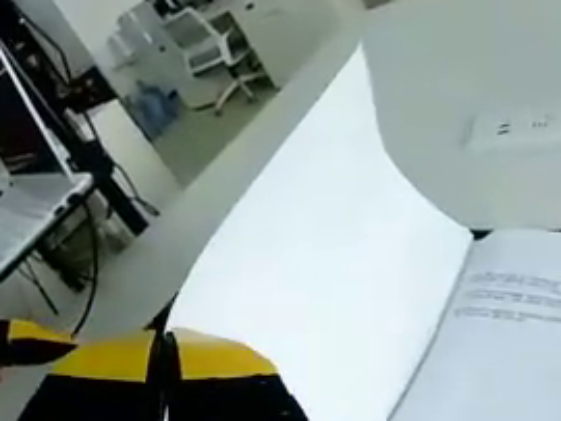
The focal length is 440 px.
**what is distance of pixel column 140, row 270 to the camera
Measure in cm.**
54.6 cm.

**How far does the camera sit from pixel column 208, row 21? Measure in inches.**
122.1 in.

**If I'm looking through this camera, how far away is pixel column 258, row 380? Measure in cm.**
8.8 cm.

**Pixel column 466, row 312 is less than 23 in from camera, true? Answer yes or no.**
Yes.

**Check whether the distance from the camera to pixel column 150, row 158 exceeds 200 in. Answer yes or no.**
No.

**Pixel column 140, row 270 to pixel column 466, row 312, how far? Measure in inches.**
16.2 in.

